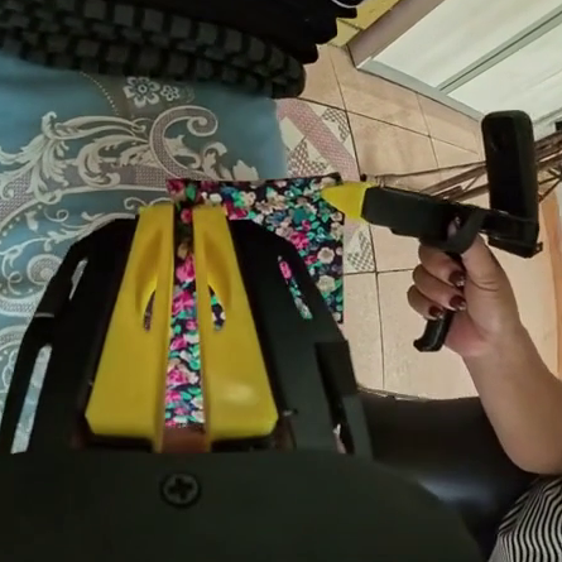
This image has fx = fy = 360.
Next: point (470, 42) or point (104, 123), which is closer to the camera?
point (104, 123)

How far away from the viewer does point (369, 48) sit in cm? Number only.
154.1

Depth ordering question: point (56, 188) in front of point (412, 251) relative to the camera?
yes

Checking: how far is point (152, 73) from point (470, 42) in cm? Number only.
192.5

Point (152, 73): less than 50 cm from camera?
yes

